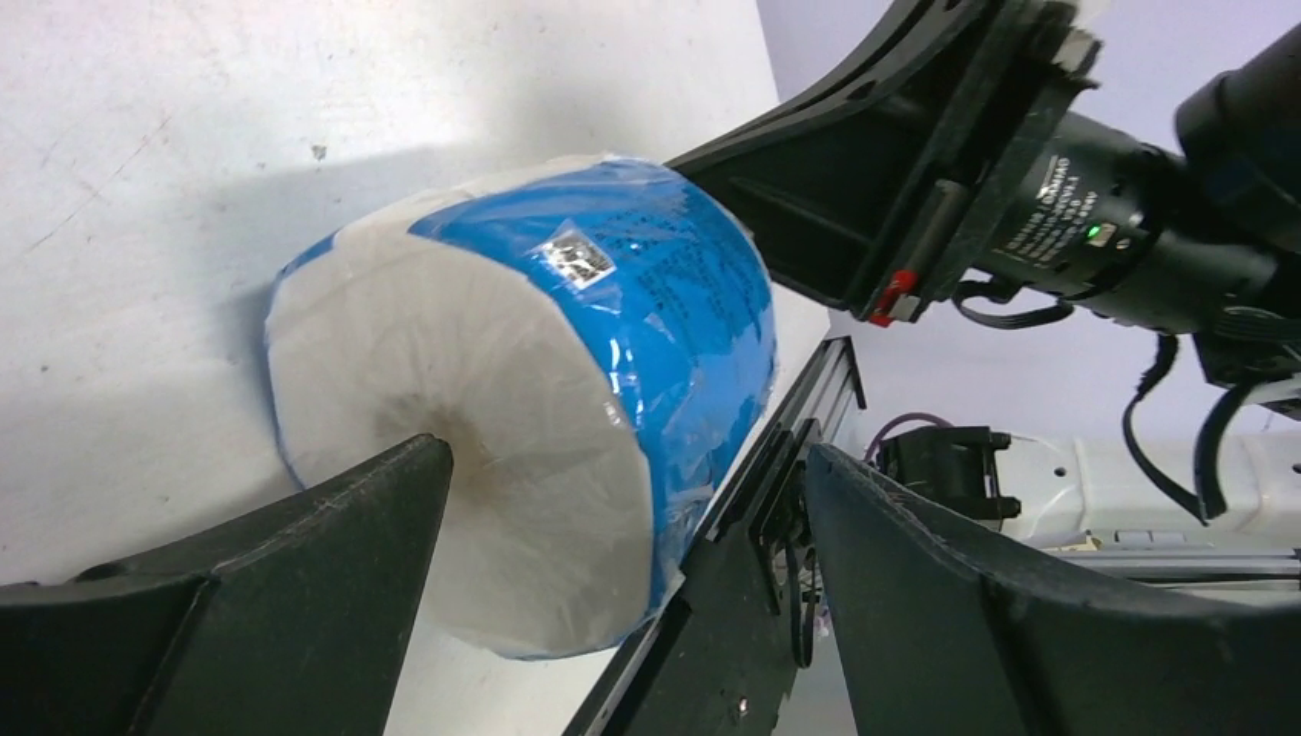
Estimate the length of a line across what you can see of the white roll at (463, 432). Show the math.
True size ≈ 12.7 cm
Edge pixels: (295, 473), (772, 358)
Apparent size = √((772 - 295)² + (473 - 358)²) = 491 px
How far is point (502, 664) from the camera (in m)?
0.23
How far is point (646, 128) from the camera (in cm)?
39.0
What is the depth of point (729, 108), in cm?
53.1
